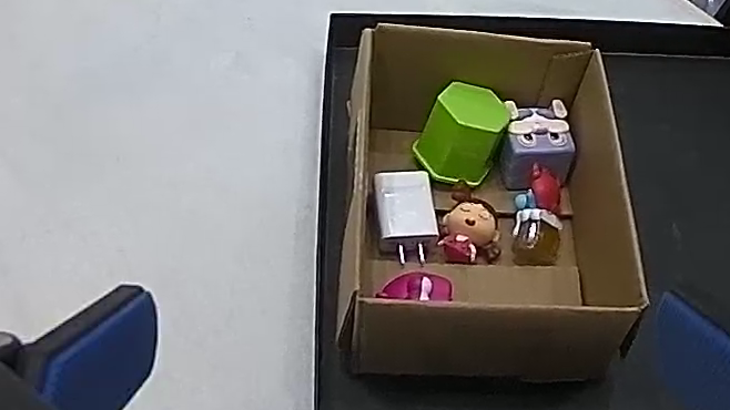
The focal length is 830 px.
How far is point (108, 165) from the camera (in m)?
0.548
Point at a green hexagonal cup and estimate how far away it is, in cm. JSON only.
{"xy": [460, 131], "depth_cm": 51.5}
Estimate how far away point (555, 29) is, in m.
0.636
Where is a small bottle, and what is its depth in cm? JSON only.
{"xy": [536, 231], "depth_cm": 50.1}
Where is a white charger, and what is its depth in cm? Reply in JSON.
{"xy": [403, 208], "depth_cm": 50.4}
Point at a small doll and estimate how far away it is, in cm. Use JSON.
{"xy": [472, 222], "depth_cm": 50.4}
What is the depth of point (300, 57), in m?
0.638
